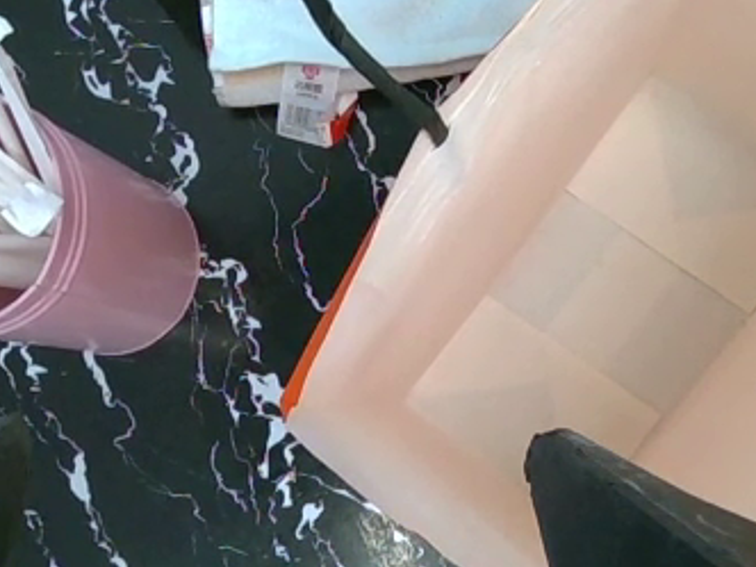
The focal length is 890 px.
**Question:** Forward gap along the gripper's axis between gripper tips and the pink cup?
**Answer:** 0.202 m

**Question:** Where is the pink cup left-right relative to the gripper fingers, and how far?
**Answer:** 0.080 m to the left

